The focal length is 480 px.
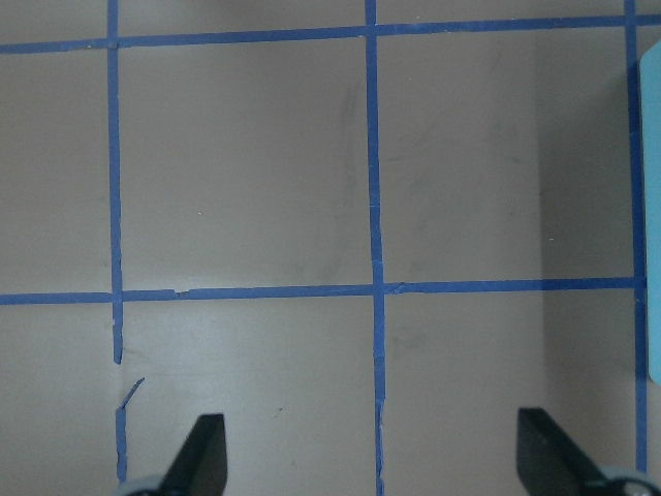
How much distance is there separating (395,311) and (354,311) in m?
0.038

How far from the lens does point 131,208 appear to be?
0.454 meters

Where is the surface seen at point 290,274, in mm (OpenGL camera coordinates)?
(-44, -28, -451)

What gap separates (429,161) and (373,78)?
0.094 meters

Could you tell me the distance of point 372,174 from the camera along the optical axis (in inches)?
17.59

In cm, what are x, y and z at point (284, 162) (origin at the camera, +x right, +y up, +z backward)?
(-4.9, 7.7, -44.9)

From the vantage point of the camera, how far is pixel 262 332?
45.2 centimetres

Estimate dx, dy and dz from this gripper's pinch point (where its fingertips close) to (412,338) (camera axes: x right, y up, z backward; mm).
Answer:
(60, -28, -288)

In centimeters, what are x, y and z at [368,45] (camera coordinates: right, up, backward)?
(2.9, 18.6, -44.5)

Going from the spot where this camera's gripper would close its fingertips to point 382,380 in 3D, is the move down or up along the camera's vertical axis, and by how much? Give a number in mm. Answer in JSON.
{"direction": "down", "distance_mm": 68}

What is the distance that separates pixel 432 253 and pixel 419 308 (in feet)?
0.172

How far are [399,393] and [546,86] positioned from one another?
0.316 m

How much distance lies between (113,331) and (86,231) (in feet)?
0.323

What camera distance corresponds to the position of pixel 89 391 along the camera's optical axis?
458 mm

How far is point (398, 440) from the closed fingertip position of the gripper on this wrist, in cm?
31.9

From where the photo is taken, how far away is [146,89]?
45.3 centimetres

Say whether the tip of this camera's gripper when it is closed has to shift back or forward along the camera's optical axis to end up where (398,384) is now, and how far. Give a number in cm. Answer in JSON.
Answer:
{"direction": "forward", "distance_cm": 28.9}

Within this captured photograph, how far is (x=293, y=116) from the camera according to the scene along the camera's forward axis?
0.448 metres

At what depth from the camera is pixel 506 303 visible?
444 mm

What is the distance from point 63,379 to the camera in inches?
18.05

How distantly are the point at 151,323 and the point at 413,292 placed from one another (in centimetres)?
25.1

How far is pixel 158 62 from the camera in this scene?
0.452m
